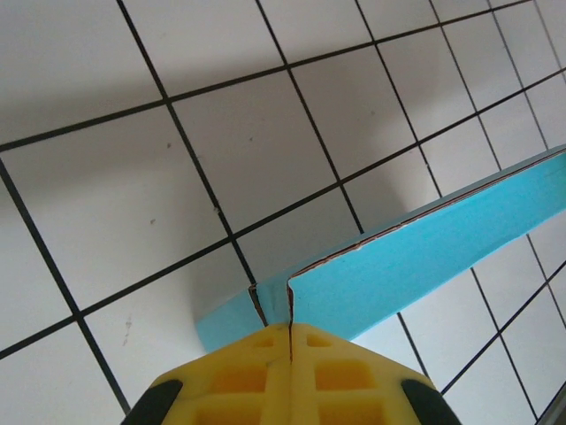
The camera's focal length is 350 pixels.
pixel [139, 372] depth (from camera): 8 inches
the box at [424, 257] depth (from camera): 6 inches
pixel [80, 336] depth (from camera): 8 inches
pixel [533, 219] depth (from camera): 7 inches
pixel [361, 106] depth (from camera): 12 inches
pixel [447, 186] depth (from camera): 13 inches
